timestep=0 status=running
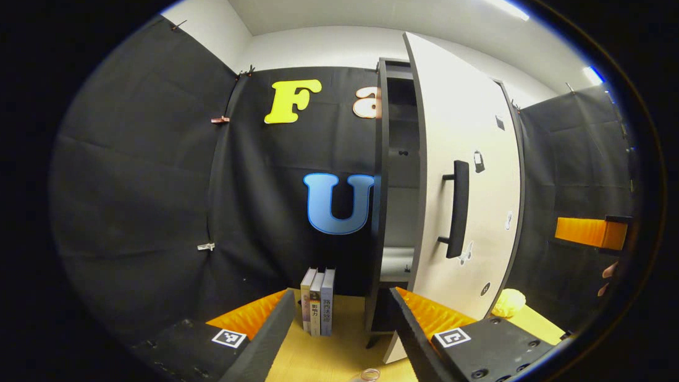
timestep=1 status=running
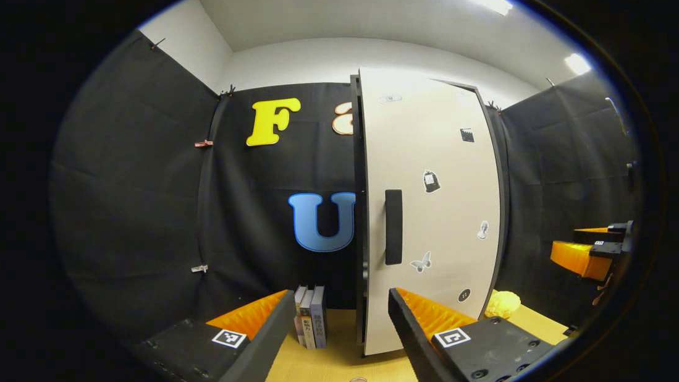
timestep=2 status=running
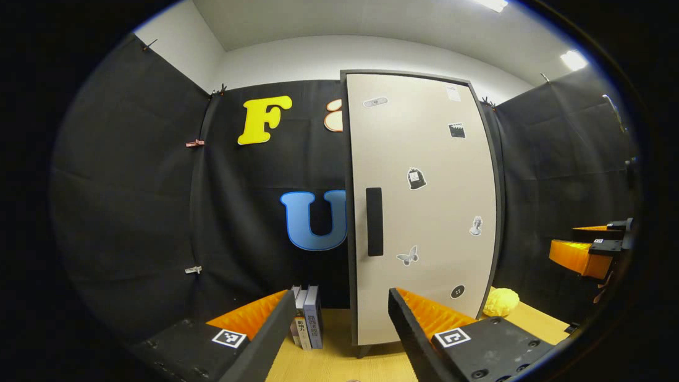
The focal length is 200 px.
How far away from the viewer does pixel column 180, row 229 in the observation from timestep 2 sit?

711mm

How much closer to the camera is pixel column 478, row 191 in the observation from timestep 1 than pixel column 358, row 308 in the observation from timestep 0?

374mm

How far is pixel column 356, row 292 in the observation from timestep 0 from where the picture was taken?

916mm

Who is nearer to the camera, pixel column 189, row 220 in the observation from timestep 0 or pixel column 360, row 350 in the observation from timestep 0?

Pixel column 360, row 350 in the observation from timestep 0

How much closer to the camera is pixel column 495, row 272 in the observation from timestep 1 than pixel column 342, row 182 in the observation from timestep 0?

551mm

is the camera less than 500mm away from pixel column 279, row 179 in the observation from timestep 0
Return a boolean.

False

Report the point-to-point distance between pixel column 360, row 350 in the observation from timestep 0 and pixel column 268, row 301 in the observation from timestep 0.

652mm

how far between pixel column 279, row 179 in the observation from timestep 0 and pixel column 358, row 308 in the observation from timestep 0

795mm

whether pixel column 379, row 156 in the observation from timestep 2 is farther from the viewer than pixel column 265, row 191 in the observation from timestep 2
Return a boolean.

False

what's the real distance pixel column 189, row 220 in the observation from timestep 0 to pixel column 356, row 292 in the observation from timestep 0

920mm

